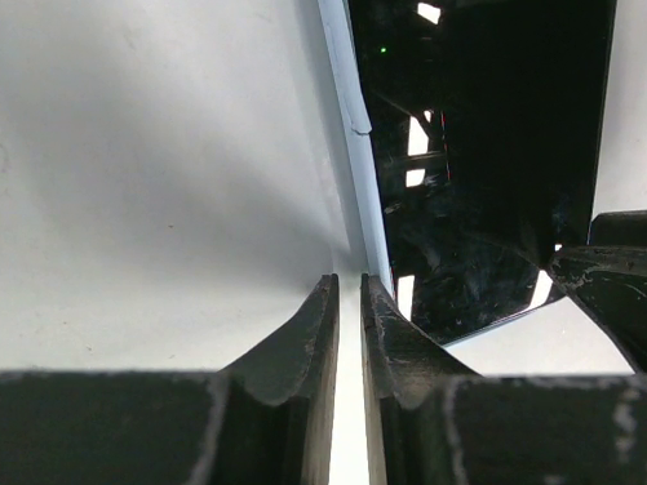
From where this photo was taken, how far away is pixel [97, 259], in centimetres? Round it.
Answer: 12 centimetres.
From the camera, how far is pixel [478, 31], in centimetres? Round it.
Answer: 12 centimetres.
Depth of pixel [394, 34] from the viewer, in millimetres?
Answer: 115 millimetres.
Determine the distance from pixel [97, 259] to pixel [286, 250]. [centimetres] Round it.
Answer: 5 centimetres.
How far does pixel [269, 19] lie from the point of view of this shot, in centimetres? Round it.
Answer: 11 centimetres.
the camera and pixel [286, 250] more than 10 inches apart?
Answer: No.
